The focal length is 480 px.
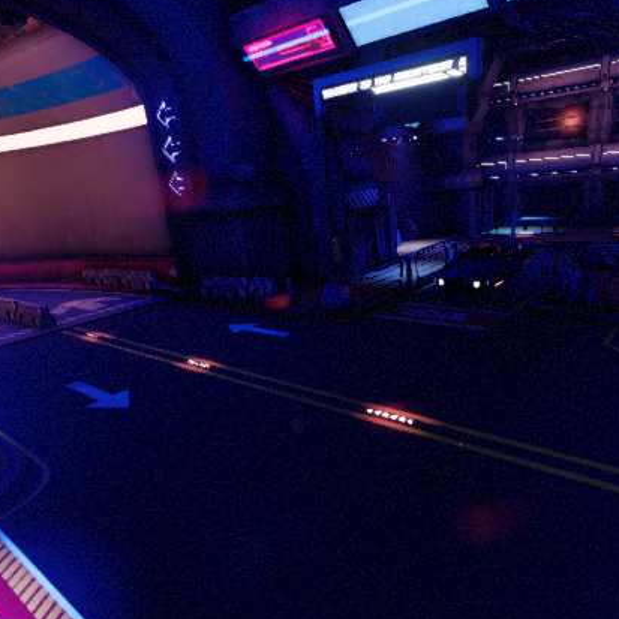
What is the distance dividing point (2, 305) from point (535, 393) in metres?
21.9

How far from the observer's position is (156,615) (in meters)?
5.34

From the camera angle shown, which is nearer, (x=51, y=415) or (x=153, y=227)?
(x=51, y=415)

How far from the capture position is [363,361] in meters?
12.3

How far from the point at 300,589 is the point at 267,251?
55.2 ft

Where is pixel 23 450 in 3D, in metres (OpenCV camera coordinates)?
(-5.74, 2.87, 9.63)

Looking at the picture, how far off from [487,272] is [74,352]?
1414 centimetres

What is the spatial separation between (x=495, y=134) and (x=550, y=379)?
28.0 meters

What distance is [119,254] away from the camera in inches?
1102

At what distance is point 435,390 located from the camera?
10.3m

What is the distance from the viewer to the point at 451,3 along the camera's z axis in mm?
14370

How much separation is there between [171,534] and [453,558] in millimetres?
3897

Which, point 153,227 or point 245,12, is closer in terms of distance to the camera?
point 245,12

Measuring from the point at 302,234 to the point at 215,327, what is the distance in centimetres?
694

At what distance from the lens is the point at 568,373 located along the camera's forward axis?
10369 millimetres

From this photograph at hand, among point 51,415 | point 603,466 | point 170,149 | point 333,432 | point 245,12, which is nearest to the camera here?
point 603,466

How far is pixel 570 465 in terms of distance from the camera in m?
7.20

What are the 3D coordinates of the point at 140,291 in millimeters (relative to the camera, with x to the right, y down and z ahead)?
(-8356, -768, 24240)

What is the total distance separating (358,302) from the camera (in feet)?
57.8

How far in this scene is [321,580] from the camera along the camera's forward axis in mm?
5552

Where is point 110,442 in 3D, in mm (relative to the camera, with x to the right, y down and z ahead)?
(-3978, 2710, 9544)

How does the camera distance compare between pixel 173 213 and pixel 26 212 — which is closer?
pixel 173 213

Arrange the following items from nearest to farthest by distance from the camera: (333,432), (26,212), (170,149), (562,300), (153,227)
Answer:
(333,432)
(562,300)
(170,149)
(153,227)
(26,212)
